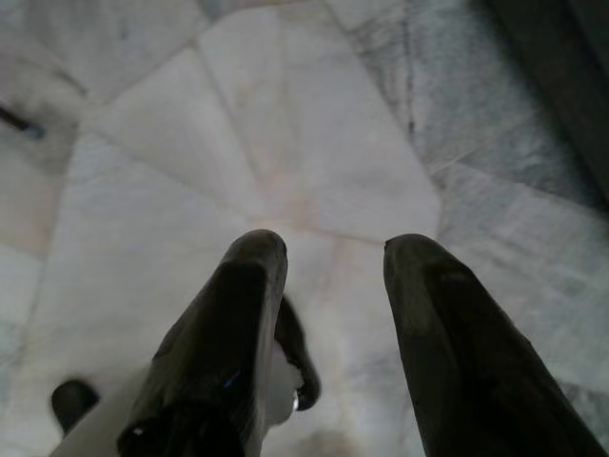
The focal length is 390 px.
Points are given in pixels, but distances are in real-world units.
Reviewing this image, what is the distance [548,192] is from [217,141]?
1.868 feet

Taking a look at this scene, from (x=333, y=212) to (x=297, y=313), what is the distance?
177 mm

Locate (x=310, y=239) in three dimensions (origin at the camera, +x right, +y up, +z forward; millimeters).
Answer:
(14, -28, 640)

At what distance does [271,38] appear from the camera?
66.1 centimetres

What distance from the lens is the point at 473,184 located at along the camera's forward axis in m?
0.647

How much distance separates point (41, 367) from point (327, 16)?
76.3 cm

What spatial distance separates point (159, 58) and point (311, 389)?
1.983ft

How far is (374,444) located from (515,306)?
1.070 feet

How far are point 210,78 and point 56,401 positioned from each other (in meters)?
0.590

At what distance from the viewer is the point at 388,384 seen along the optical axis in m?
0.620

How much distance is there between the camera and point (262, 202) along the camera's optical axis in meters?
0.644

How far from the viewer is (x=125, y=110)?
0.652 m

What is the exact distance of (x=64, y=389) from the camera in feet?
2.042

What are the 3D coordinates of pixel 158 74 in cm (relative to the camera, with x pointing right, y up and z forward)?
(-24.6, 25.3, 65.7)

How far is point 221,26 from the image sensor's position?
2.171ft

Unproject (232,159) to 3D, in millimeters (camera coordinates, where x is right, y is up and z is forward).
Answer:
(-117, 106, 648)

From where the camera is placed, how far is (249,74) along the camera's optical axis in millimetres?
656

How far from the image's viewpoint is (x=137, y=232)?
641 mm
